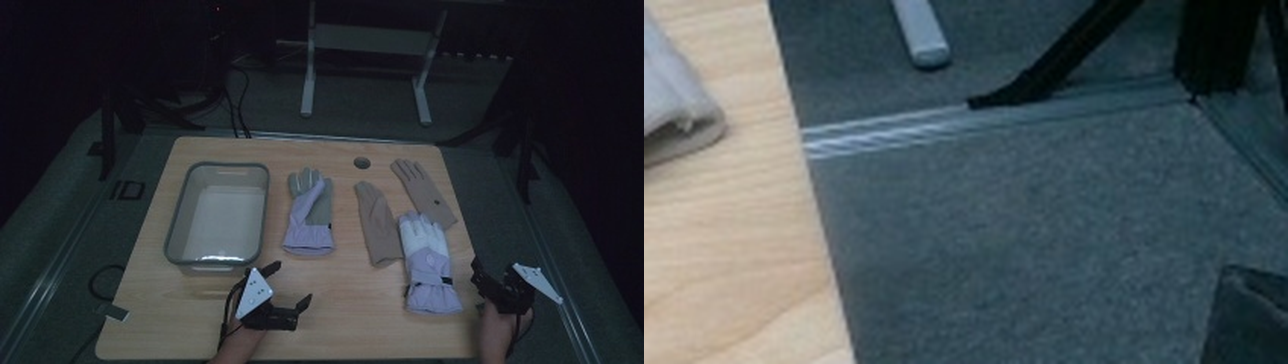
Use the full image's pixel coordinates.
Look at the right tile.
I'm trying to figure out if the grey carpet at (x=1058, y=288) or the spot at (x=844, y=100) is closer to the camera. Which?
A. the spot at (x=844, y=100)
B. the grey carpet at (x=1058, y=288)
B
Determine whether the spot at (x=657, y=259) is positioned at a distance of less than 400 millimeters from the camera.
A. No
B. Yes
B
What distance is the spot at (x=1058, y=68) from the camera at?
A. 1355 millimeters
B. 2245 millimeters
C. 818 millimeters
A
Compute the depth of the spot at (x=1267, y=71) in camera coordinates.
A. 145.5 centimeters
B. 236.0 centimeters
A
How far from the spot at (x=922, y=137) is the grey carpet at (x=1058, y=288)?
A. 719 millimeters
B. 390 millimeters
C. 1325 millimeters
B
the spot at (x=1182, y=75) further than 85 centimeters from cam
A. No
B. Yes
B
